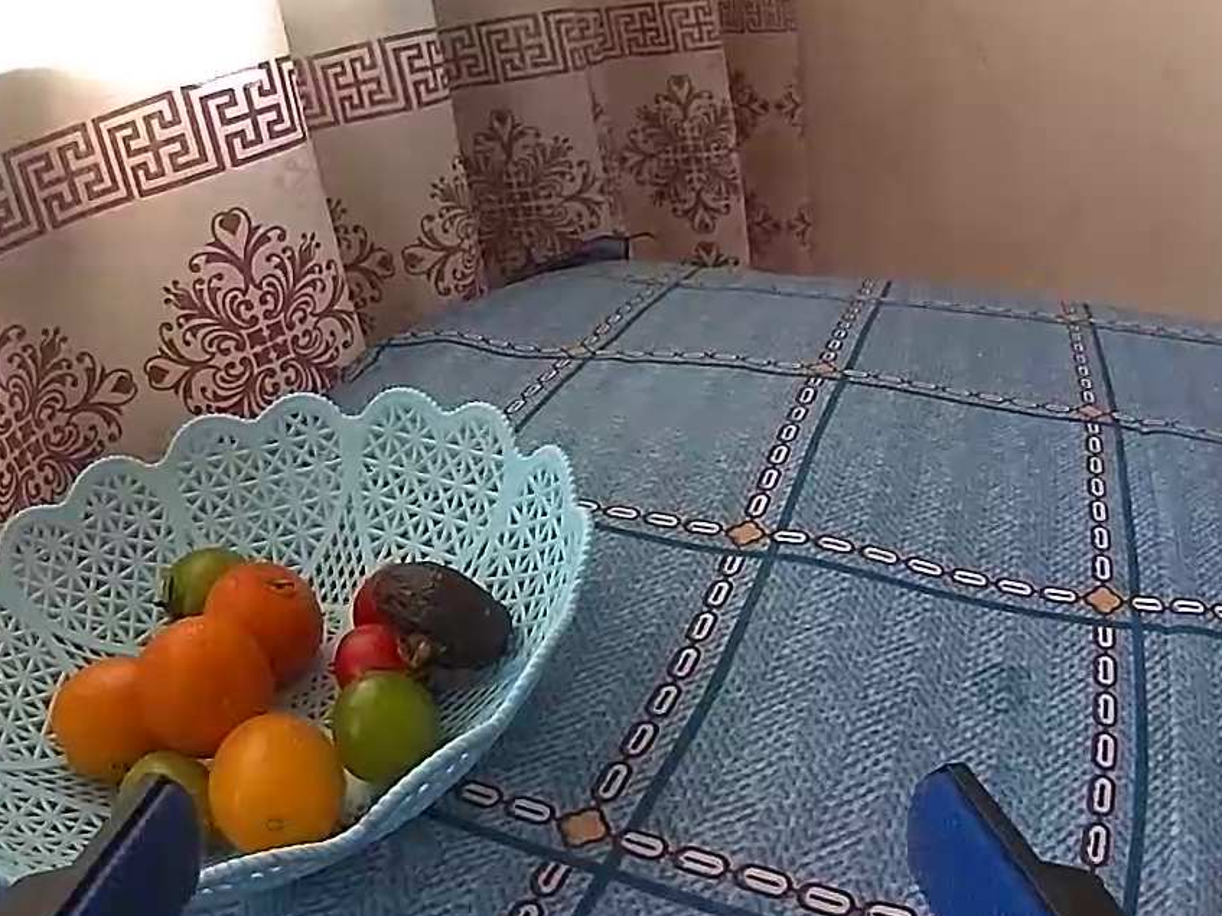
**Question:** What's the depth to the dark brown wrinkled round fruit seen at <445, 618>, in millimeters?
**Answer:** 235mm

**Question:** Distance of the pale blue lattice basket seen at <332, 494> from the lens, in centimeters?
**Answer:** 32.6cm

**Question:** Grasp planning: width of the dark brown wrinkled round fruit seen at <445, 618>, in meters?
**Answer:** 0.026m

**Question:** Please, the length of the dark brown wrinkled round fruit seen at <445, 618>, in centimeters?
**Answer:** 4.0cm

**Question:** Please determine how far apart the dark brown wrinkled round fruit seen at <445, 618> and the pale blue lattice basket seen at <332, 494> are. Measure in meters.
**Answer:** 0.112m

